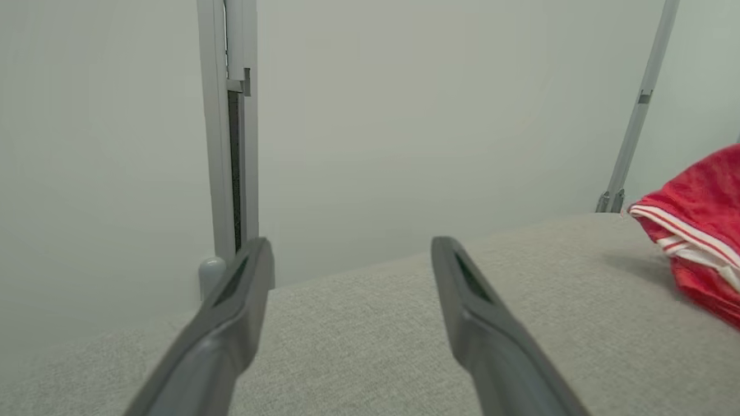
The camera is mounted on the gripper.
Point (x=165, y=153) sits 506mm from the camera.
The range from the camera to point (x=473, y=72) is 740mm.
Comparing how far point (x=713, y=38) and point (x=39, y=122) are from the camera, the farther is point (x=713, y=38).
